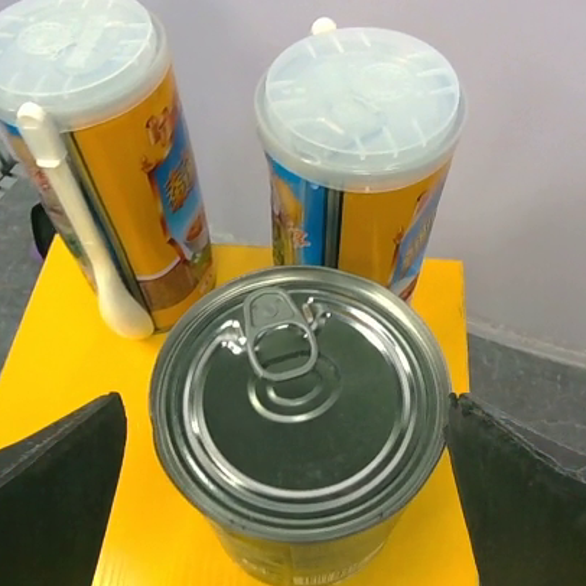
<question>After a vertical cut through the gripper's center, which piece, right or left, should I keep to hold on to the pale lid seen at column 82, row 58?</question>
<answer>Left</answer>
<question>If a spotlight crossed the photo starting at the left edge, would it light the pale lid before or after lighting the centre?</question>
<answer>Before</answer>
